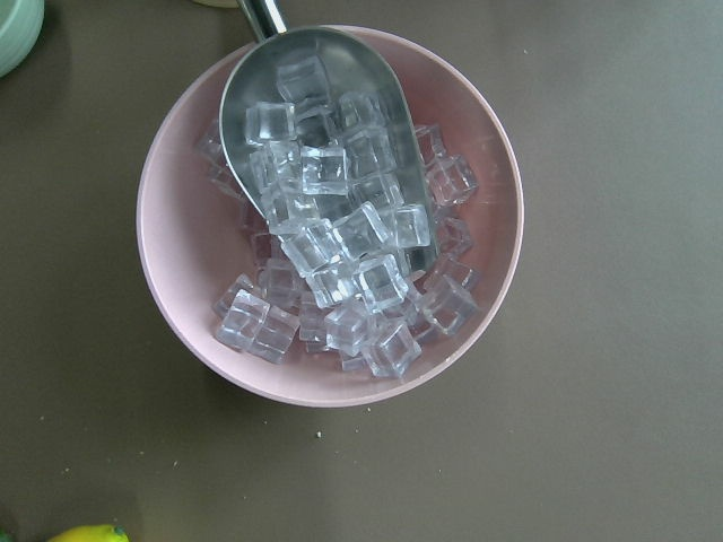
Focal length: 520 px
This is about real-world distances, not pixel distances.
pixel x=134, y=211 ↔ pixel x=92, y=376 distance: 118 mm.
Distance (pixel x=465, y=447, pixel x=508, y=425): 33 mm.
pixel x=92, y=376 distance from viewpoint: 360 mm.
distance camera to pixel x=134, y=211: 371 mm.
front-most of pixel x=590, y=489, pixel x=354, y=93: Pixel x=354, y=93.
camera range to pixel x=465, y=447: 351 mm.
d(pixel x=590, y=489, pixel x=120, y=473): 316 mm.
